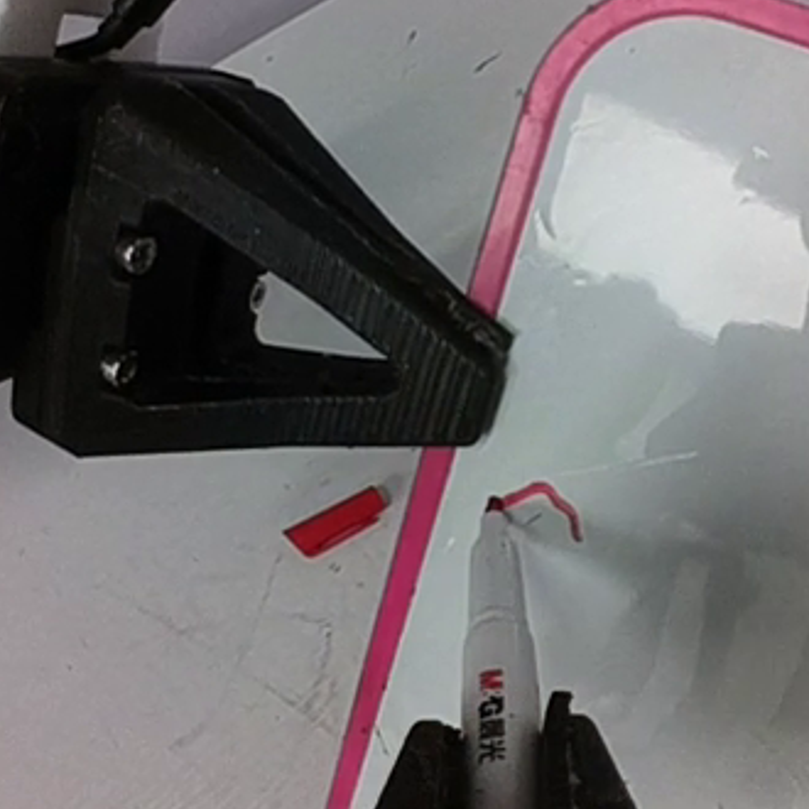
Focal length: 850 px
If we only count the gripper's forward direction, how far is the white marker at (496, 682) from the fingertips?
7 mm
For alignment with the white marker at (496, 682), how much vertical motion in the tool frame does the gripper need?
5 mm up
